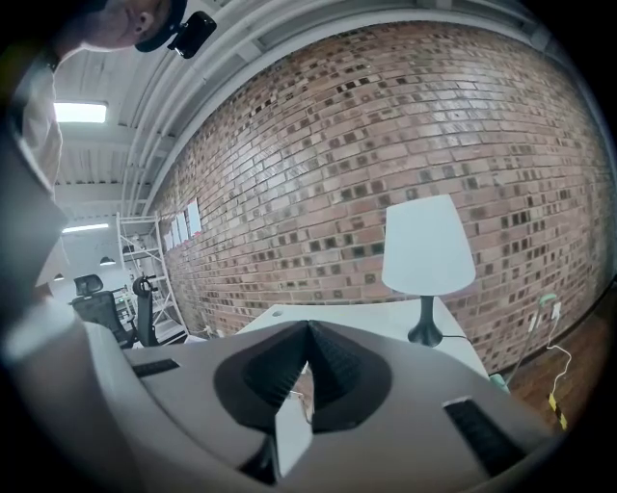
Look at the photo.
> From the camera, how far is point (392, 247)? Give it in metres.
0.272
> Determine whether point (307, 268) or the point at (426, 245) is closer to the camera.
point at (426, 245)
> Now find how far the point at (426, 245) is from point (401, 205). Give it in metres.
0.093
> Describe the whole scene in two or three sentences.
A wide fisheye view shows a gripper in the foreground in front of a white table with a white-shaded lamp on a dark base, set against a brick wall. On the left are an office chair, metal shelving and papers on the wall, beneath a pale ceiling with pipes and bright lights. Part of a person wearing a dark cap is visible at the upper left, and cables hang near the wall on the right.
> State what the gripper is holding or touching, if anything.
Nothing that can be seen.
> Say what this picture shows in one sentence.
A fisheye view from a gripper shows a table lamp on a white table beside a brick wall in an office-like room.
